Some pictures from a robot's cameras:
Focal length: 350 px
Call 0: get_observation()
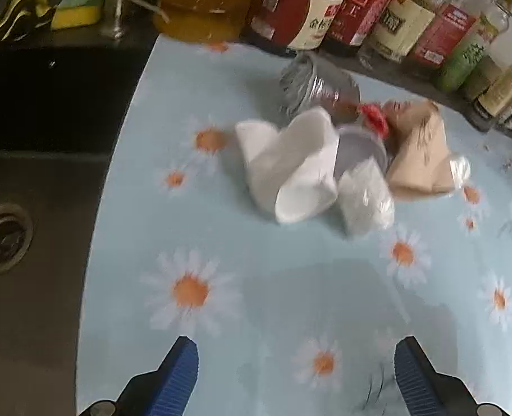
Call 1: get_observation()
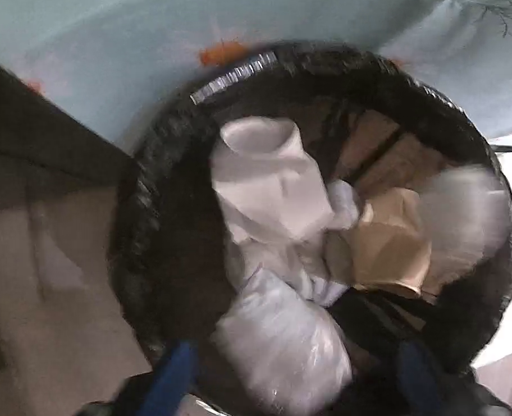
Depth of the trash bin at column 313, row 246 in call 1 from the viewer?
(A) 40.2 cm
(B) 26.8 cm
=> B
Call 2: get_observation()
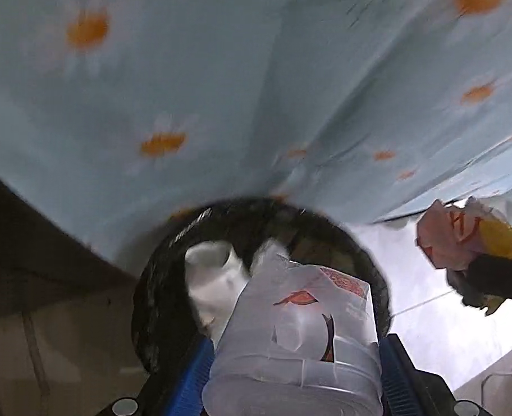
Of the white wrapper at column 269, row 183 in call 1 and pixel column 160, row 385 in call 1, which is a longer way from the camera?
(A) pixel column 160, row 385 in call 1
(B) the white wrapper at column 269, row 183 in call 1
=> B
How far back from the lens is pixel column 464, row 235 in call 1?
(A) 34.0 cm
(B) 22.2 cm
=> B
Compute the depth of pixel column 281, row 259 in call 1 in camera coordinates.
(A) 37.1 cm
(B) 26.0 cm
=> B
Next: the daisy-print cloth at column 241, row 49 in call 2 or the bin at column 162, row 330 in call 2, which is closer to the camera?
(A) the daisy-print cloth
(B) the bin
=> A
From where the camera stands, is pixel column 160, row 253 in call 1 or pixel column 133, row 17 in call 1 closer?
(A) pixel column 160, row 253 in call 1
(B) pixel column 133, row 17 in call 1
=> B
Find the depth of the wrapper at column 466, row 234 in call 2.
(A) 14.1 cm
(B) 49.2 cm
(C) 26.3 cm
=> A
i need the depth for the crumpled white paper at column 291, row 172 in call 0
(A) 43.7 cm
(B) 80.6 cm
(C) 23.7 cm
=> C
